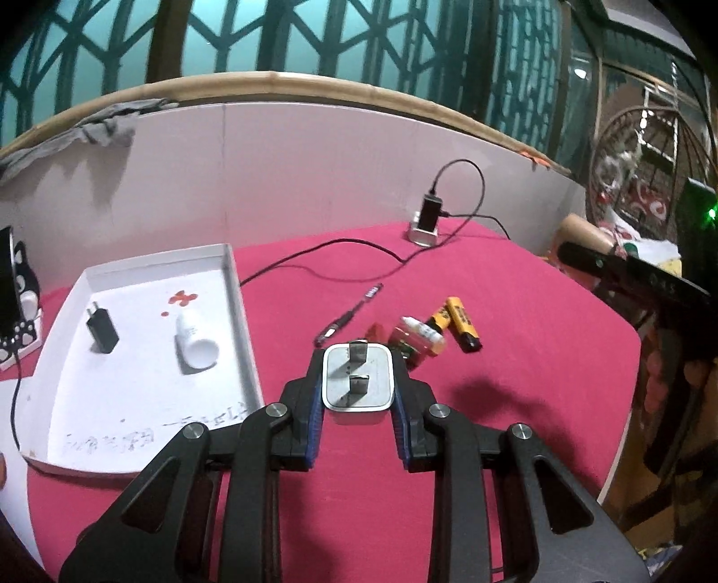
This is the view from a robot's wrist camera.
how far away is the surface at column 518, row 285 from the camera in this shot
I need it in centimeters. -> around 45.7 centimeters
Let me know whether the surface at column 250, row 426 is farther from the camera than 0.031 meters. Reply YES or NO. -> YES
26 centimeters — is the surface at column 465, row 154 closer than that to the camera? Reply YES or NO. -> NO
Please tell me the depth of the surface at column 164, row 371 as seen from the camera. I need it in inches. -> around 8.7 inches
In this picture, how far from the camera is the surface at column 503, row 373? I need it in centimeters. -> around 28.4 centimeters
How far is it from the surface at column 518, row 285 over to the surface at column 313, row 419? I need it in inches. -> around 19.6 inches
